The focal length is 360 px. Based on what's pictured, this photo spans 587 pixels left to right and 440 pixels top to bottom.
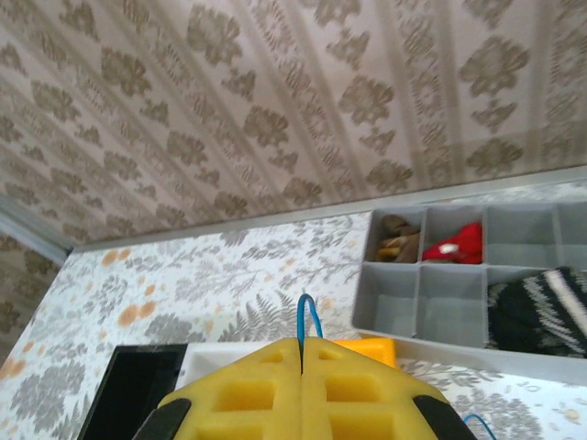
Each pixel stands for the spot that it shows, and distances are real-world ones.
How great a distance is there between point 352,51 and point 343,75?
30mm

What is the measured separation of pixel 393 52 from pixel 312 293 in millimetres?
315

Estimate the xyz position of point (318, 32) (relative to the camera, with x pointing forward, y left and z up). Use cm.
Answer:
(38.5, -2.4, 20.3)

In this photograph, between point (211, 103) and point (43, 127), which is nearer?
point (211, 103)

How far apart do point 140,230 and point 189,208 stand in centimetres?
16.7

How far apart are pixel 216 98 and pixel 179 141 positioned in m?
0.11

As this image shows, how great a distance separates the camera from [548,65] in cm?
37.7

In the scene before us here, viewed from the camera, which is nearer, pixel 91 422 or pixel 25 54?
pixel 91 422

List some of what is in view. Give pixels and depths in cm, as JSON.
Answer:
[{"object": "grey compartment organizer", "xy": [431, 307], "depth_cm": 41.4}]

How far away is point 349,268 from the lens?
49.4cm

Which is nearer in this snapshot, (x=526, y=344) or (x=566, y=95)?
(x=526, y=344)

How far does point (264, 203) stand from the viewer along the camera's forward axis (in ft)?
2.08

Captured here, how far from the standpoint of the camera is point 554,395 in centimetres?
32.5

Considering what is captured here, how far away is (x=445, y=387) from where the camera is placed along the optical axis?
1.192 feet

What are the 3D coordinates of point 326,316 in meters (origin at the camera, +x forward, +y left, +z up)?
(0.464, -0.040, -0.126)

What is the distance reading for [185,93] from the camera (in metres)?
0.47

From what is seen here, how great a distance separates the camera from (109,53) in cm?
44.1

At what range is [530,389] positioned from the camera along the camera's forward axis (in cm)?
33.5
